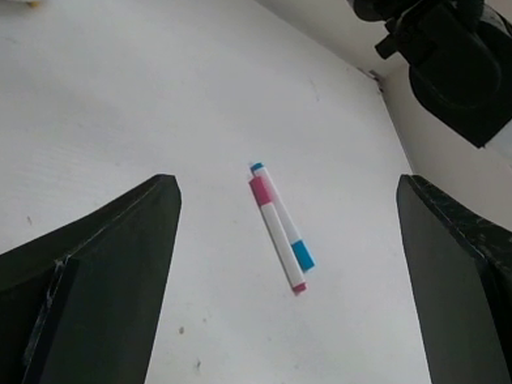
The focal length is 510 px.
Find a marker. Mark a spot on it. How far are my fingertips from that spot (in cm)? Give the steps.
Where the fingertips would meet: at (286, 184), depth ~ 14.9 cm
Marker: at (257, 186), depth ~ 52.4 cm
Ahead = object depth - fingertip depth = 52.4 - 14.9 = 37.5 cm
Right of the fingertips ~ -4.4 cm
Down from the fingertips ~ 4.2 cm
Distance = sqrt(ahead**2 + right**2 + down**2) = sqrt(37.5**2 + (-4.4)**2 + 4.2**2) = 38.0 cm
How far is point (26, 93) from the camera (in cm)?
37.0
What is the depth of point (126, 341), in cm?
10.5
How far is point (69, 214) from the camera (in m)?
0.347
